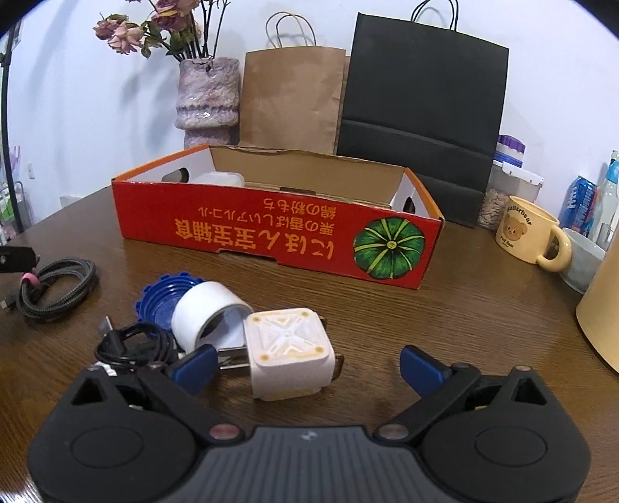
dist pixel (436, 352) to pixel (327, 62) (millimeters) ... 483
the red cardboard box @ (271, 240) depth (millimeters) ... 244
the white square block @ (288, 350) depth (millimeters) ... 136
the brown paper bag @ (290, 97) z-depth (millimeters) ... 440
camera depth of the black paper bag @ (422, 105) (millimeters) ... 353
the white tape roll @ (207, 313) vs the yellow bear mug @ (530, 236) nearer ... white tape roll
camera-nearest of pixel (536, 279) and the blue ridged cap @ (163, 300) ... blue ridged cap @ (163, 300)
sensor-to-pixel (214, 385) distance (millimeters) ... 149
